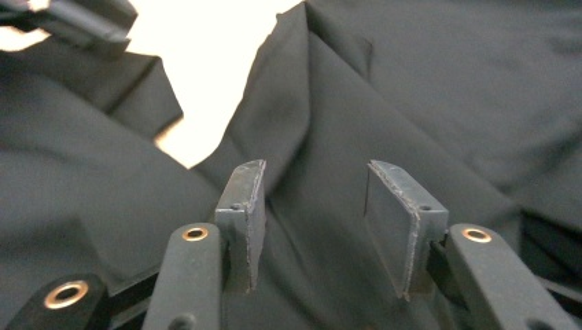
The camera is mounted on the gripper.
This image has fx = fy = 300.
**Question:** how much further is the fabric at x=323, y=88 than the spot at x=557, y=234 from the cam
[inches]
**Answer:** approx. 2.4 inches

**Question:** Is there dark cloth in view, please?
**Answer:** Yes, there is.

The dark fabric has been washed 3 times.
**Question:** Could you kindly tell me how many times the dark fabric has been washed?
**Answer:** The dark fabric has been washed 3 times.

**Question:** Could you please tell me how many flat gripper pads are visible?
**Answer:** Two pads.

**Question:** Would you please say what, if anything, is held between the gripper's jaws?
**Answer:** The gripper isn't holding anything between its jaws.

